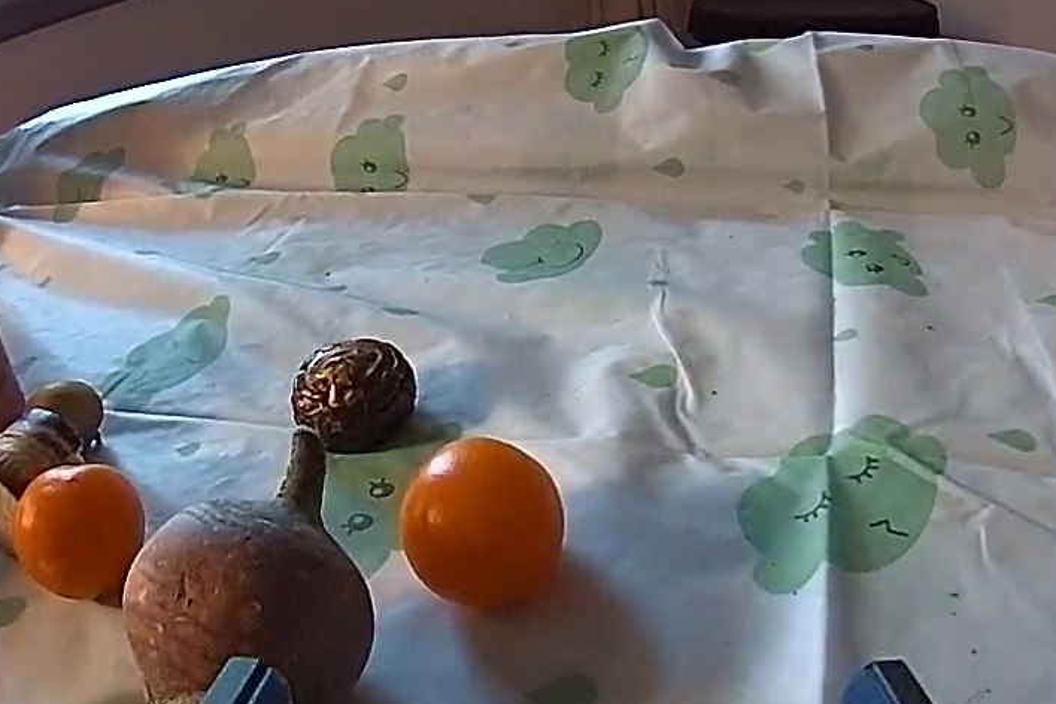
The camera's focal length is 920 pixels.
Measured across, the small orange fruit at <479, 515> comes to 3 cm.
The small orange fruit at <479, 515> is at a depth of 19 cm.
